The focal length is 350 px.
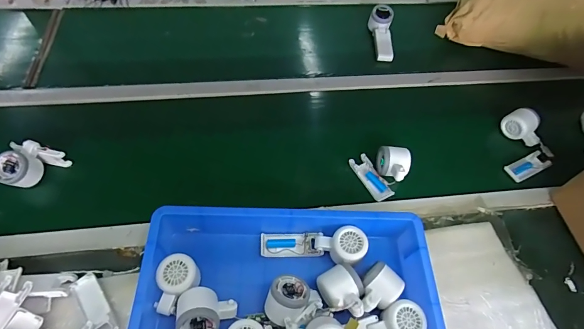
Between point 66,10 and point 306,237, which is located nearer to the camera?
point 306,237

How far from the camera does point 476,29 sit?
2.894 feet

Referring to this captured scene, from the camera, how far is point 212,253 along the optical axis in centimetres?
58.5

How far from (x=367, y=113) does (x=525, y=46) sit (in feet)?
1.48

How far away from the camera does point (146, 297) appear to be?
479mm

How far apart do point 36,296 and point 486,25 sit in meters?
1.08

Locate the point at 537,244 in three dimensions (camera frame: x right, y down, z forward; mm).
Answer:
(451, 147, 641)

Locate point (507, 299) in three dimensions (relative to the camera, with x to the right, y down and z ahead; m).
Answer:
(0.352, 0.221, 0.571)

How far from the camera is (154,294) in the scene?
50.2cm

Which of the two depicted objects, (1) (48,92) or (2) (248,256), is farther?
(1) (48,92)

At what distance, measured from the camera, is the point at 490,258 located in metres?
0.62

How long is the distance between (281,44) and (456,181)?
1.798ft

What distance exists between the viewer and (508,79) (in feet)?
2.92

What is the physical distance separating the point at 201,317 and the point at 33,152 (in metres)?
0.44

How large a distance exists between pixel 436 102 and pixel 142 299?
751mm

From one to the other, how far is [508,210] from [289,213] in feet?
1.43

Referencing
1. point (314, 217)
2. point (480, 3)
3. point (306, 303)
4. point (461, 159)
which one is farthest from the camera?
point (480, 3)

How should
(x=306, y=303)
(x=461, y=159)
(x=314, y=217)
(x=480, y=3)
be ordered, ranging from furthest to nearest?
(x=480, y=3) → (x=461, y=159) → (x=314, y=217) → (x=306, y=303)

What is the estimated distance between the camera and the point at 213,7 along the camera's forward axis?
3.181ft

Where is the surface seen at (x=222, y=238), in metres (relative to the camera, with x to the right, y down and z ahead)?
(-0.118, 0.125, 0.593)

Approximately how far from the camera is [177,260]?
51.9cm

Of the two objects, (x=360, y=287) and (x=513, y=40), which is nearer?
(x=360, y=287)

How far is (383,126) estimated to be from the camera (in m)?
0.83
